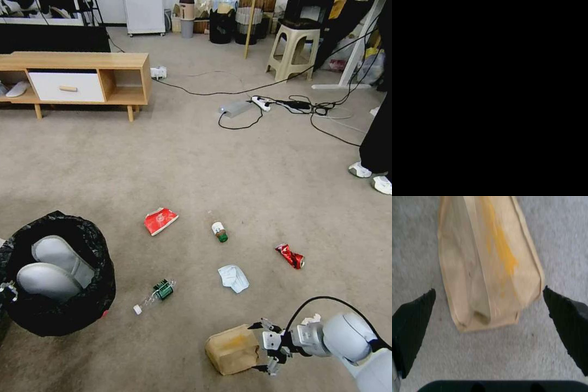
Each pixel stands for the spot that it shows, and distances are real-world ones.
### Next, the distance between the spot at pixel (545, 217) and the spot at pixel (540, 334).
about 14.9 centimetres

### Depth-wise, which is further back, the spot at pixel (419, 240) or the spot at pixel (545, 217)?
the spot at pixel (545, 217)

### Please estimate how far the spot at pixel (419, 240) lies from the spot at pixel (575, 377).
about 28.3 centimetres

